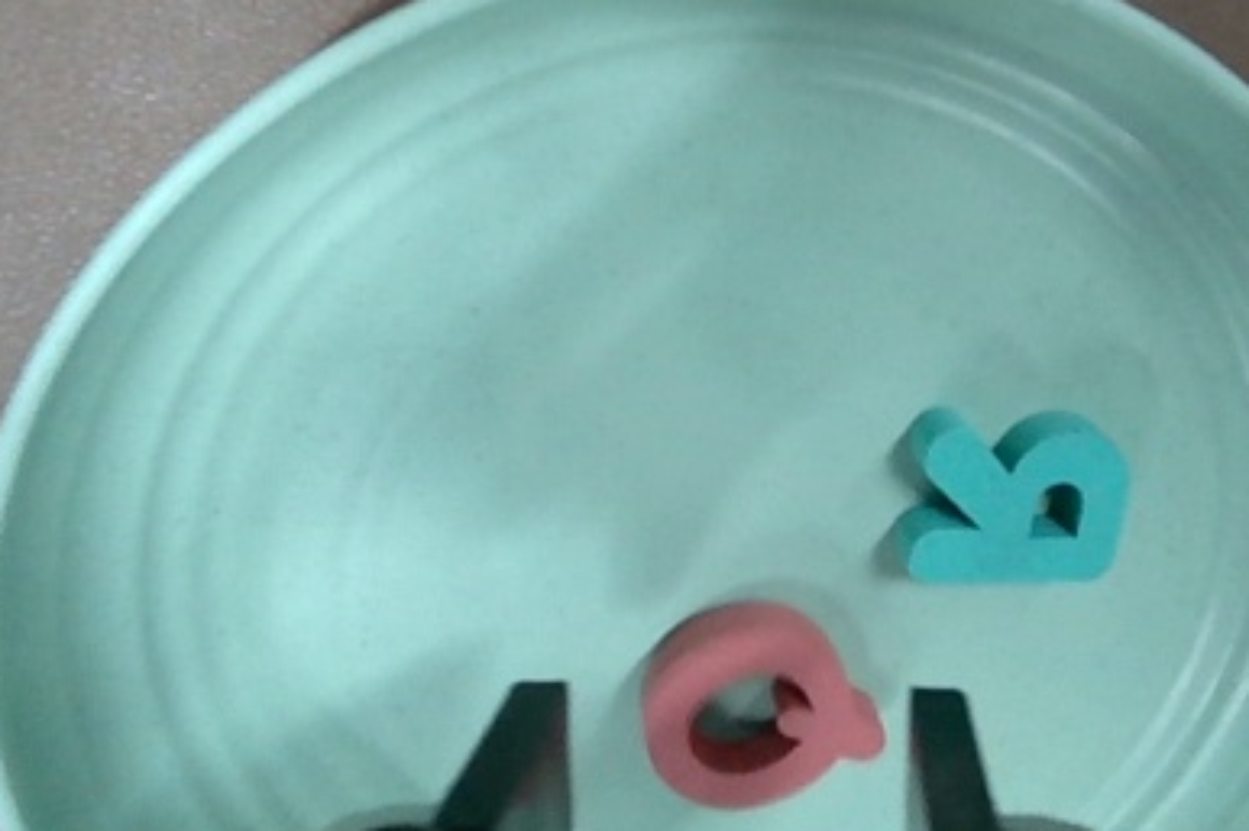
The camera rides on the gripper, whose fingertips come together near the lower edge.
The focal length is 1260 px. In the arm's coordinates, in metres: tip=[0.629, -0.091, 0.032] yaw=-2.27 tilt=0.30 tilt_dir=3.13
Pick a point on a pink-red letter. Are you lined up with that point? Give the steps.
Pink-red letter: pixel (758, 709)
Going straight down, the gripper lands at: (712, 678)
Gap right in the picture ≈ 0.008 m
Gap up in the picture ≈ -0.011 m
Picture right, in the arm's axes = (cos(yaw), sin(yaw)) = (cos(-2.27), sin(-2.27)) = (-0.644, -0.765)
Picture up, in the arm's axes = (-sin(yaw), cos(yaw)) = (0.765, -0.644)
Move = gap right × picture right + gap up × picture up = 0.008 × (-0.644, -0.765) + (-0.011) × (0.765, -0.644) = (-0.014, 0.001) m
Target = tip + move = (0.629, -0.091) + (-0.014, 0.001) = (0.615, -0.090) m
Distance to move = √((-0.014)² + 0.001²) = 0.014 m
Lined up (within 0.02 m)? 0.014 < 0.02, so yes
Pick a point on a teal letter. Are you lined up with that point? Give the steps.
Teal letter: pixel (1004, 499)
Going straight down, the gripper lands at: (712, 678)
Gap right in the picture ≈ 0.045 m
Gap up in the picture ≈ 0.026 m
Picture right, in the arm's axes = (cos(yaw), sin(yaw)) = (cos(-2.27), sin(-2.27)) = (-0.644, -0.765)
Picture up, in the arm's axes = (-sin(yaw), cos(yaw)) = (0.765, -0.644)
Move = gap right × picture right + gap up × picture up = 0.045 × (-0.644, -0.765) + 0.026 × (0.765, -0.644) = (-0.009, -0.051) m
Target = tip + move = (0.629, -0.091) + (-0.009, -0.051) = (0.620, -0.142) m
Distance to move = √((-0.009)² + (-0.051)²) = 0.052 m
Lined up (within 0.02 m)? 0.052 ≥ 0.02, so no
